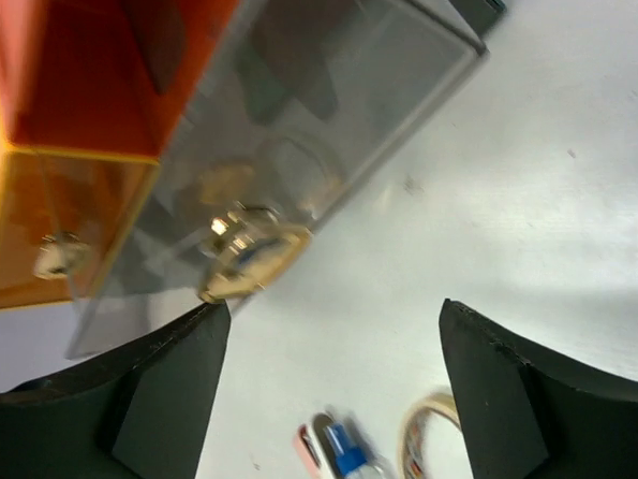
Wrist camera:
Q1. To slide the tape roll away from the centre of the photo, which side of it should I push, right or left?
A1. Left

Q2. If the camera had to face away from the tape roll, which way would it rotate, right or left?
A2. Left

